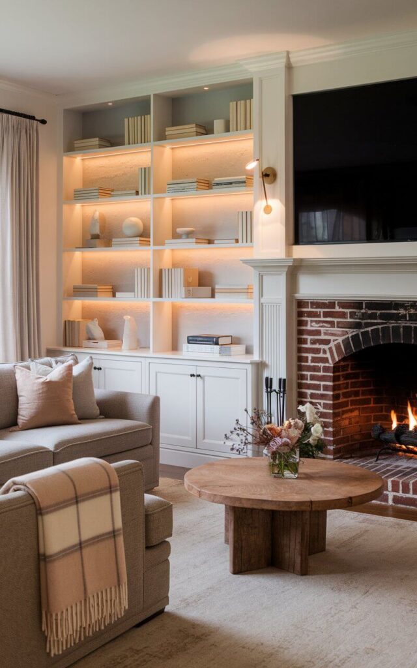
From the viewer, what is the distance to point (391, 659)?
8.66 ft

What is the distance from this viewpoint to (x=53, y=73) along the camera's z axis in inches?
216

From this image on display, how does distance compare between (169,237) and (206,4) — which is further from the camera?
(169,237)

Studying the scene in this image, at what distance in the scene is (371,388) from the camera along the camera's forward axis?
533cm

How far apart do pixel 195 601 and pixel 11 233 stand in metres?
3.59

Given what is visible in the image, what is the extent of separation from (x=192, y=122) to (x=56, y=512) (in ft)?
13.6

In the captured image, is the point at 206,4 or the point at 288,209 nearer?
the point at 206,4

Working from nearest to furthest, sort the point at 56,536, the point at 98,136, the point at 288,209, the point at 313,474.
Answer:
the point at 56,536
the point at 313,474
the point at 288,209
the point at 98,136

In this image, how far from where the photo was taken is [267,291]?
203 inches

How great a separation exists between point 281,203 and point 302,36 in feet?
3.57

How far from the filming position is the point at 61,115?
623 cm

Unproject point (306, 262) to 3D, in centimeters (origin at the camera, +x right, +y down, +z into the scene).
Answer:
(66, -48, 495)

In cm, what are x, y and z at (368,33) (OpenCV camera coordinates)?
(101, -189, 460)

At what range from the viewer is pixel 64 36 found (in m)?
4.67

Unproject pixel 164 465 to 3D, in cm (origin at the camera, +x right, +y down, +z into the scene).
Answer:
(-34, 100, 556)

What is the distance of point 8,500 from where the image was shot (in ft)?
7.43

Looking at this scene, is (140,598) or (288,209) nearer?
(140,598)

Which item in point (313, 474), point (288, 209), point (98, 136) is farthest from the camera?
point (98, 136)

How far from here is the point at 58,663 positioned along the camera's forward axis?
8.11 ft

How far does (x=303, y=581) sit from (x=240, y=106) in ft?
11.3

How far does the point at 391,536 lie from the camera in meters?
3.95

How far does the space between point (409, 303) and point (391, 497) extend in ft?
4.01

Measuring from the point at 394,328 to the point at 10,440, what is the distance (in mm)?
2473
